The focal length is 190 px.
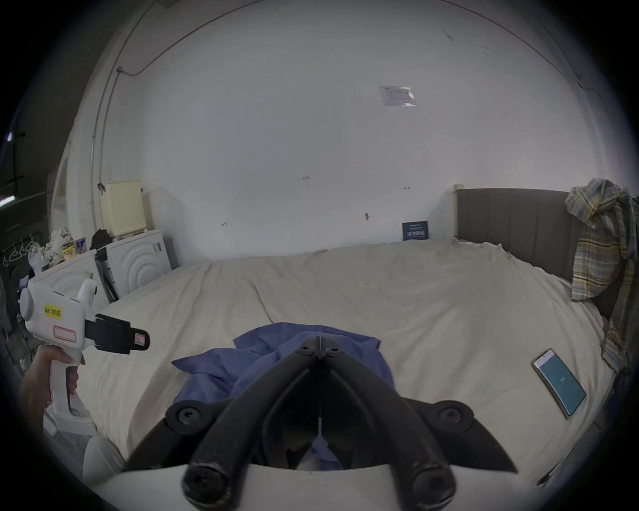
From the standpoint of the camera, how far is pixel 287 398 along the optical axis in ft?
0.197

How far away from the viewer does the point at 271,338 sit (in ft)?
1.251

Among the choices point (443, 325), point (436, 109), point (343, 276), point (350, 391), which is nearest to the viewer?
point (350, 391)

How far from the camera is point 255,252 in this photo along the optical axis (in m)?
1.267

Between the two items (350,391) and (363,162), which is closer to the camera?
(350,391)

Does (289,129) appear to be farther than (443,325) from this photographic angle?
Yes

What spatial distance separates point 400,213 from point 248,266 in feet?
3.103

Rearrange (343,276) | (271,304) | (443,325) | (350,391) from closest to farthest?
(350,391), (443,325), (271,304), (343,276)

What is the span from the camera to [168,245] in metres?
1.372

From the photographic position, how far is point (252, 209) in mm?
1189

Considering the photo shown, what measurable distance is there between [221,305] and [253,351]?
303mm

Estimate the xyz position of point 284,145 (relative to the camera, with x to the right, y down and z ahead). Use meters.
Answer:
(-0.222, -0.692, 1.054)

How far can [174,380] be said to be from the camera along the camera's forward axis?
0.854 ft

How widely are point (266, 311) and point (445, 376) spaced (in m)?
0.466

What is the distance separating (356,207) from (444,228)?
24.04 inches

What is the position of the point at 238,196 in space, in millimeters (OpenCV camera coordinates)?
(-549, -401, 1179)

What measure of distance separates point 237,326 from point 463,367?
520 millimetres

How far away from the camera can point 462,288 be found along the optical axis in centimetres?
43.7

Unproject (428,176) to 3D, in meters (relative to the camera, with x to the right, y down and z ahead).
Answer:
(0.681, -0.495, 0.993)

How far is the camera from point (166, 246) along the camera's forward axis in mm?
1378

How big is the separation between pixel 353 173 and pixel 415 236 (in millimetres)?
554
